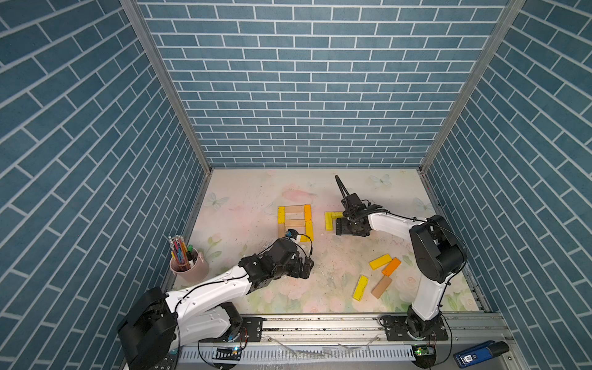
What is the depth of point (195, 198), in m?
1.160
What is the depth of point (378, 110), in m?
1.006
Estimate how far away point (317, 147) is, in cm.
116.2
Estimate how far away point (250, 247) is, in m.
0.948
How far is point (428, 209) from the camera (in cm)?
107.9
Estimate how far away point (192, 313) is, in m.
0.458
